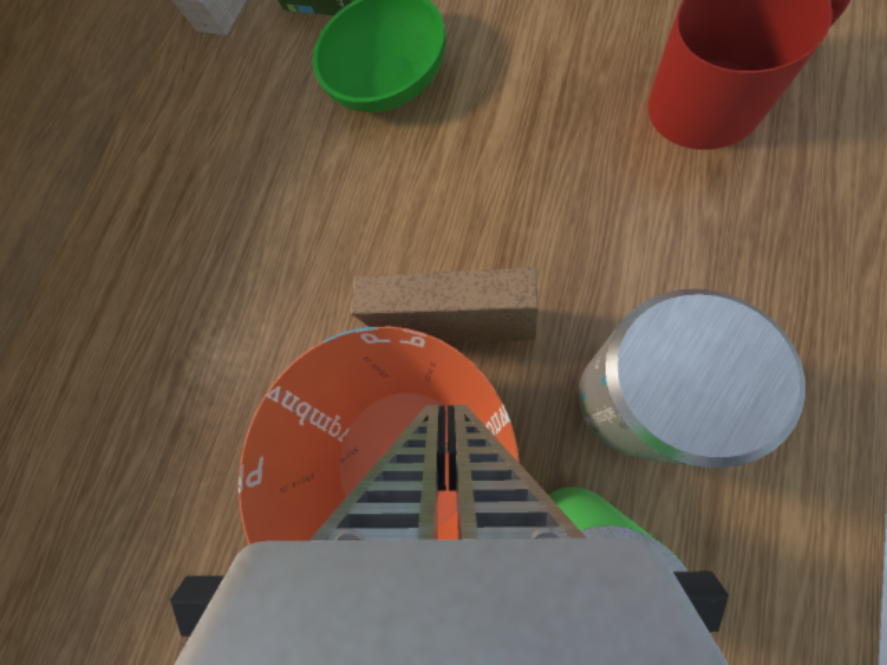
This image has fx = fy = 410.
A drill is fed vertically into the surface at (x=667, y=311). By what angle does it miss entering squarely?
0°
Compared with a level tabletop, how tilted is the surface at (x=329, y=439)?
64°
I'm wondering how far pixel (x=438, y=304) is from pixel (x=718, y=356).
13.4 cm
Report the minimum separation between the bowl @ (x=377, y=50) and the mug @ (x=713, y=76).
16.4 cm
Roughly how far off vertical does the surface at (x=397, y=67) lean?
90°
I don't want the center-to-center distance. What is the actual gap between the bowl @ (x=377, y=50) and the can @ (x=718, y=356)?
25.1 cm
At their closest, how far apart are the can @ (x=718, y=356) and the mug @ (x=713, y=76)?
15.3 cm
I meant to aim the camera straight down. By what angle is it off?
18°
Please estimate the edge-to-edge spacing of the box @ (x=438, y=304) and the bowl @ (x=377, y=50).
16.9 cm
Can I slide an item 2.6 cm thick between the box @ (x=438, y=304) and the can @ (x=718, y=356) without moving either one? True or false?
true
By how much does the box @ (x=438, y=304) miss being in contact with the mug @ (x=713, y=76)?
16.3 cm
